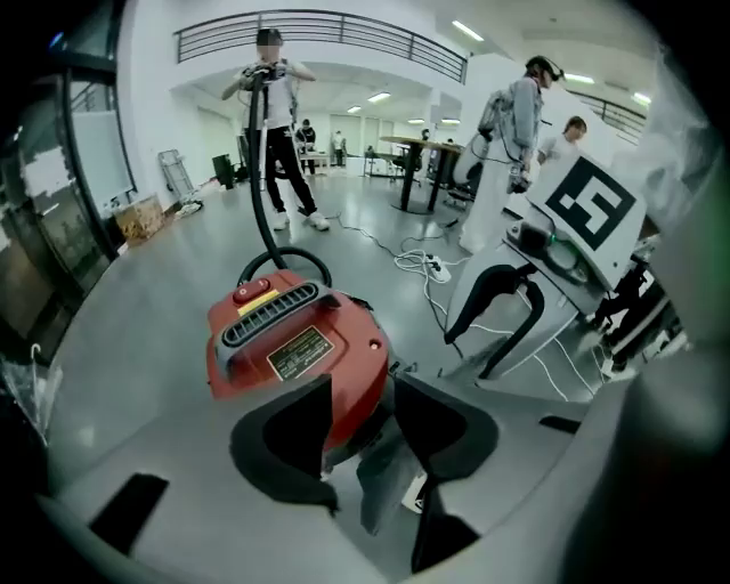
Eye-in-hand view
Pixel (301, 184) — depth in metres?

1.26m

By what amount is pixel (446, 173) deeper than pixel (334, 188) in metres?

0.89m

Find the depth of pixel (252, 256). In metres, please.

1.05m

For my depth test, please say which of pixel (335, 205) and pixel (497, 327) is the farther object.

Pixel (335, 205)

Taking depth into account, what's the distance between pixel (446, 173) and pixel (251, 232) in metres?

4.24m

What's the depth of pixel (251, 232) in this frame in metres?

1.30m

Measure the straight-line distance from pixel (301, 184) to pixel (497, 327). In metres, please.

1.72m

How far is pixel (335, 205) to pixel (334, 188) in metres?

0.95m

